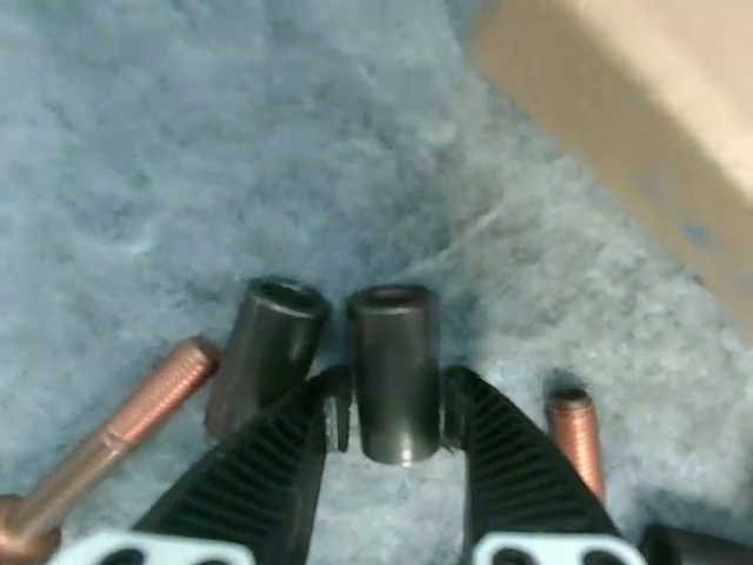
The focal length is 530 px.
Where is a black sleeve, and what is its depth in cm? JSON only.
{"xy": [392, 347], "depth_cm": 10.5}
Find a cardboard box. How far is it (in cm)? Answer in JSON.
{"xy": [612, 130], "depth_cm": 7.5}
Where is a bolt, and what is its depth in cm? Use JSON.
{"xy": [118, 430], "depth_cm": 11.9}
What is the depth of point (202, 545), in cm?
7.4
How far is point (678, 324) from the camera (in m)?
0.116
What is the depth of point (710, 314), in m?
0.115
